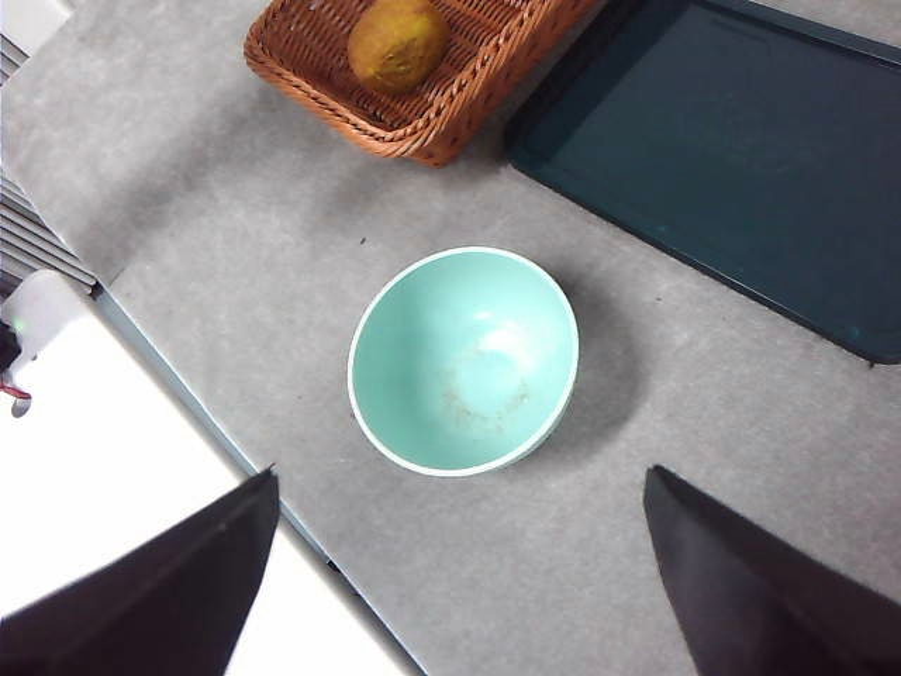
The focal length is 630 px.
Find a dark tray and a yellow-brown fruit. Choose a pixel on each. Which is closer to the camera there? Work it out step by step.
Dark tray: pixel (732, 168), depth ≈ 35.5 cm
Yellow-brown fruit: pixel (399, 42), depth ≈ 39.9 cm
Compare the depths: 35.5 < 39.9
Closer to the camera: dark tray
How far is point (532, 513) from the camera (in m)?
0.33
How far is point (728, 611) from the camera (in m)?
0.09
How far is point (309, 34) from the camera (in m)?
0.46
